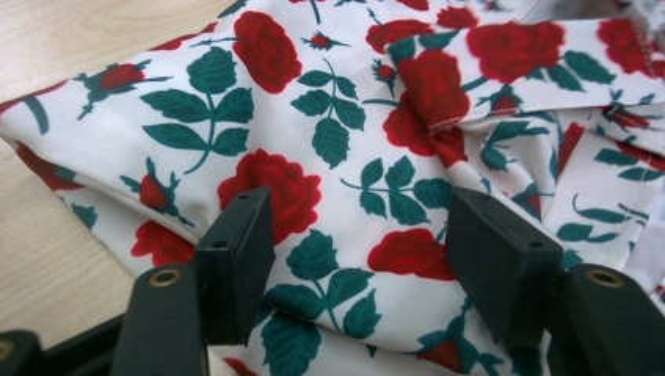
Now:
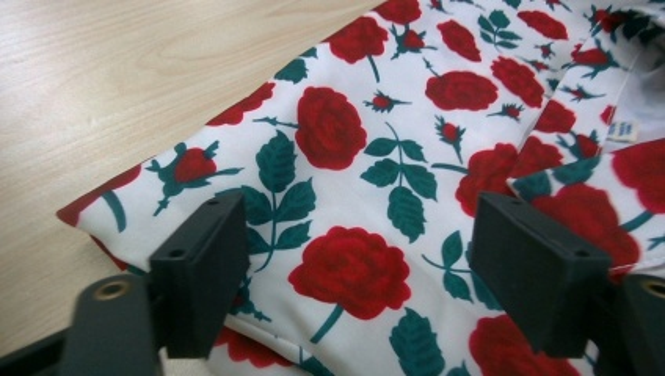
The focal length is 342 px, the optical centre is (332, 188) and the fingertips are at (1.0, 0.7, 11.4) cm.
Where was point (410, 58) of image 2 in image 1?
[353, 7]
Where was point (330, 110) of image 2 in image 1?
[267, 35]
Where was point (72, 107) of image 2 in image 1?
[13, 66]
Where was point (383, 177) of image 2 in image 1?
[313, 107]
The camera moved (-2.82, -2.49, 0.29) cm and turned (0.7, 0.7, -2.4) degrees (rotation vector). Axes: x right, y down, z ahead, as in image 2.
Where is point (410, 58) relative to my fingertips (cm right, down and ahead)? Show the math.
In image 1: (353, 7)
Lens distortion: small
Without the rotation = (353, 7) rotated by (-0.7, -0.7, 2.4) degrees = (356, 13)
Disparity in x = 356 - 410 = -54 px
Pixels from centre = 356 - 332 = 24 px
Depth = (focal length * move right - pixels from centre * move ahead) / disparity = (342 * (-2.82) - 24 * 0.29) / (-54) = (-964.44 - 6.96) / (-54) = -971.4 / (-54) = 18.0 cm
Right of the camera = (x - centre x) * depth / focal length = (410 - 332) * 18.0 / 342 = 4.1 cm
Down from the camera = (y - centre y) * depth / focal length = (58 - 188) * 18.0 / 342 = -6.8 cm
Offset = (right, down, depth) - fingertips = (4.1, -6.8, 18.0) - (1.0, 0.7, 11.4) = (3.1, -7.5, 6.6) cm
Between the fingers? no
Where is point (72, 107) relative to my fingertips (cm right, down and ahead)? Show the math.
In image 1: (13, 66)
Lens distortion: small
Without the rotation = (13, 66) rotated by (-0.7, -0.7, 2.4) degrees = (12, 56)
Disparity in x = 12 - 72 = -60 px
Pixels from centre = 12 - 332 = -320 px
Depth = (focal length * move right - pixels from centre * move ahead) / disparity = (342 * (-2.82) - (-320) * 0.29) / (-60) = (-964.44 - (-92.8)) / (-60) = -871.64 / (-60) = 14.5 cm
Right of the camera ≈ -11.2 cm
Down from the camera ≈ -3.5 cm
Offset = (right, down, depth) - fingertips = (-11.2, -3.5, 14.5) - (1.0, 0.7, 11.4) = (-12.2, -4.2, 3.1) cm
Between the fingers? no
